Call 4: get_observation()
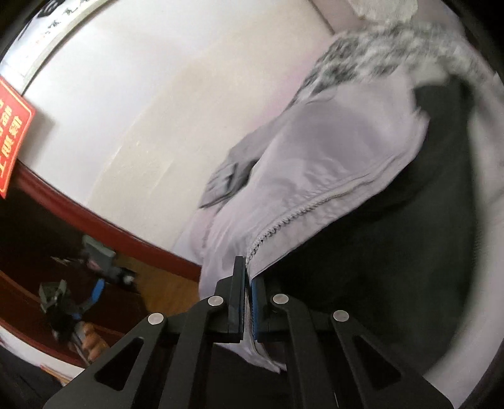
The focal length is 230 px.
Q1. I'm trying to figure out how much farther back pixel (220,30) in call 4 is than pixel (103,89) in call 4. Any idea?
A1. approximately 112 mm

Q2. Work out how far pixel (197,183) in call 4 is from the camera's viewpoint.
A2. approximately 506 mm

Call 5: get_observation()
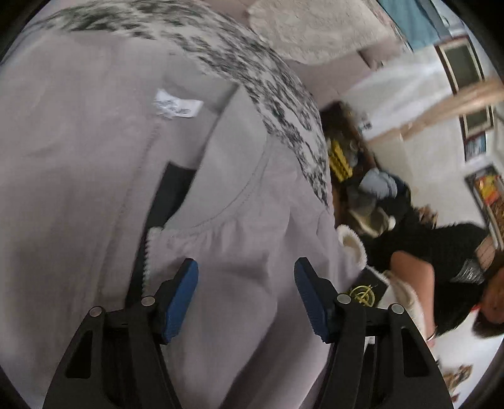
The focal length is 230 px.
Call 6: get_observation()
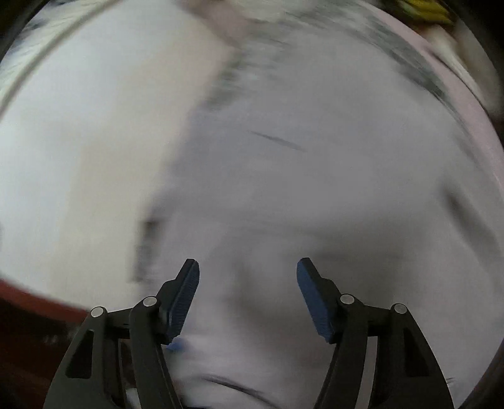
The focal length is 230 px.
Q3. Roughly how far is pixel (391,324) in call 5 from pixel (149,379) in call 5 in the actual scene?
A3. approximately 70 mm

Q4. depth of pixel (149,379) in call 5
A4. approximately 41 mm

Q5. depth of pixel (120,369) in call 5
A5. approximately 46 mm

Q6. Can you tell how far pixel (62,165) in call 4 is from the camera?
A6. approximately 319 mm

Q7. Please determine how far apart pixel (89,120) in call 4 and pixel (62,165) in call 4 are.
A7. approximately 105 mm

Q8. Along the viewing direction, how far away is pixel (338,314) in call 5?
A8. approximately 68 mm

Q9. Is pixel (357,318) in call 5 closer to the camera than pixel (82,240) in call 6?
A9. yes

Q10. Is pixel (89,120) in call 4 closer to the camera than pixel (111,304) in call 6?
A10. yes

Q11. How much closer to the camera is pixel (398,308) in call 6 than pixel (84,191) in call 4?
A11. 294 mm

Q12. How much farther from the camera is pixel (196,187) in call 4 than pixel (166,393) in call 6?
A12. 467 mm

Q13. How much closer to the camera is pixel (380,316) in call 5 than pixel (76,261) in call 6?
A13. 346 mm

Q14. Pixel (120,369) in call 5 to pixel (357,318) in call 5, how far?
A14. approximately 73 mm

